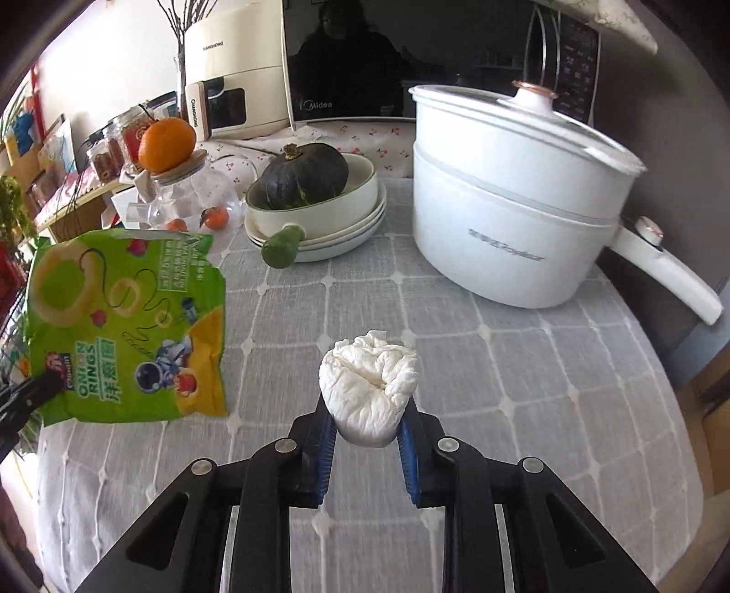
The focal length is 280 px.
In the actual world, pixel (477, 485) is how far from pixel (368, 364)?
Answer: 6.2 cm
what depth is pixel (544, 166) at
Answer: 13.5 cm
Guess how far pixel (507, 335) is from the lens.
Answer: 23.2 cm
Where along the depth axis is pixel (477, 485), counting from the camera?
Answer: 5.8 cm
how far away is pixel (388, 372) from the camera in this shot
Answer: 10.5 cm
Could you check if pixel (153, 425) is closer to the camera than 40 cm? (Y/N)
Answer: Y
